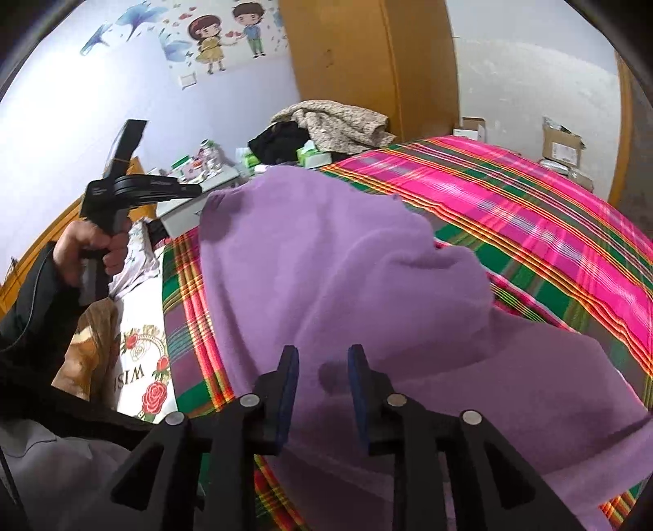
More than 2.4 inches between the camera and pixel (433, 380)?
yes
Determine whether pixel (149, 302) is positioned at a distance of less than 70 inches from the camera.
yes
Which is at less depth: pixel (191, 257) or pixel (158, 330)?
pixel (191, 257)
What depth does the camera see pixel (138, 226) at? Round it.
approx. 36 inches
does pixel (237, 110) exceed 70 inches in distance from the camera
no
Depth reading at pixel (509, 279)? Round it.
approx. 7 inches
Pixel (149, 302) from pixel (509, 279), distance? Round it.
approx. 38 inches
Pixel (191, 257) and pixel (237, 110): distance? Round it.
approx. 54 inches
